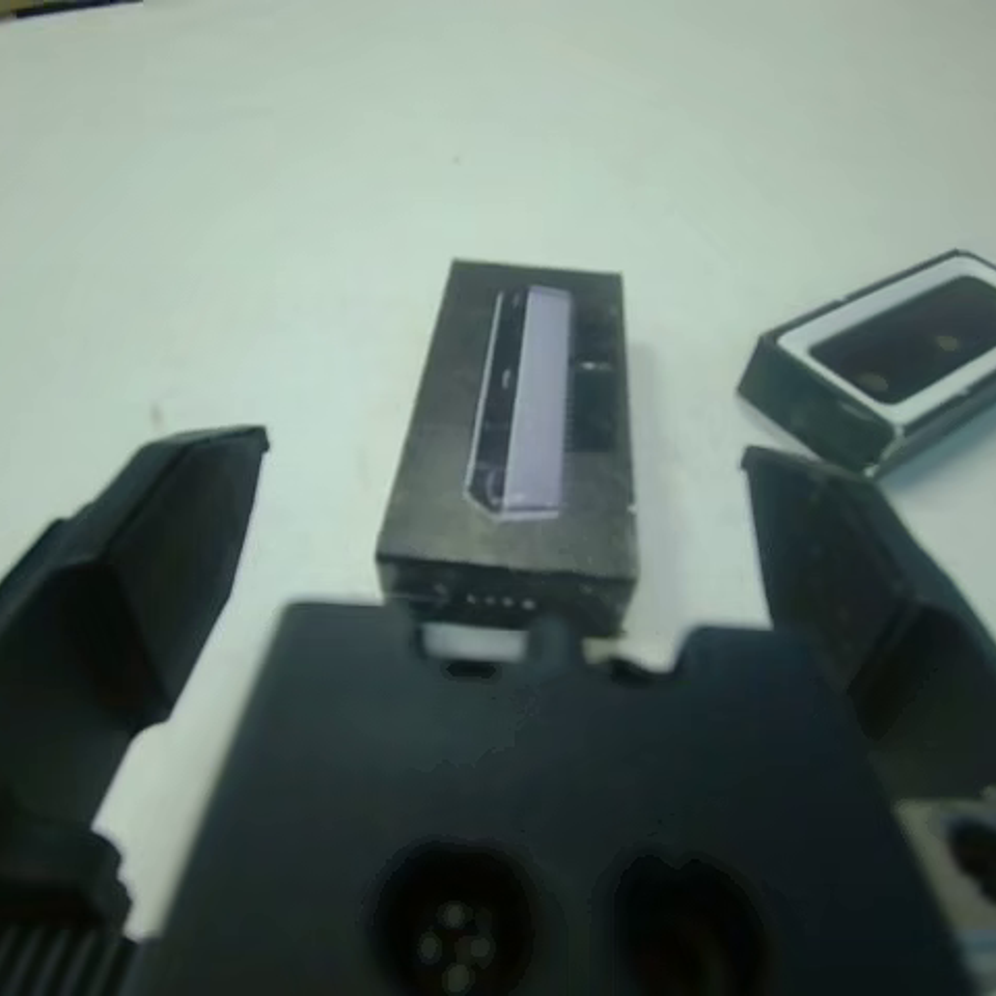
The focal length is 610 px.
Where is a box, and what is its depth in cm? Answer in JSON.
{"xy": [507, 530], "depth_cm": 12.3}
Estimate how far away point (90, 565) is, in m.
0.069
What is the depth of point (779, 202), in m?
0.277
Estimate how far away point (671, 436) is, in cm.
18.1
